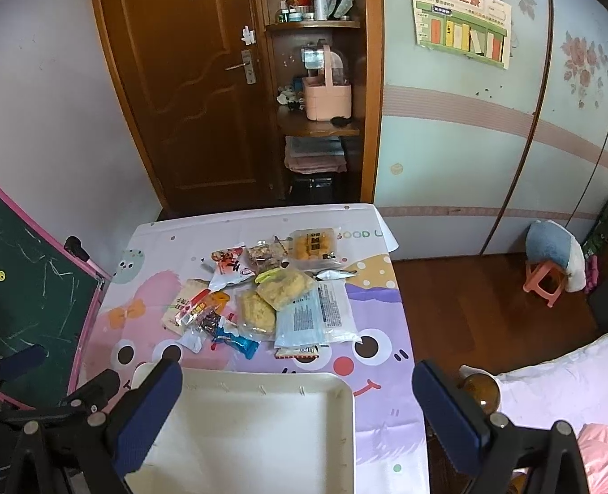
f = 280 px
I'd like the distance from the camera to the surface at (324, 379). Reply in plain English.
Its depth is about 338 millimetres.

What's the straight distance from the surface at (165, 454) over to the surface at (256, 165)? Reply in plain English.
My estimate is 1541 millimetres.

If I'm looking through this camera, how far away is the surface at (195, 418)? Reply in plain English.
Approximately 344 millimetres.

In this photo, does the surface at (515, 323) lie less than 800 millimetres from the point the shot was taken from? (Y/N)
N

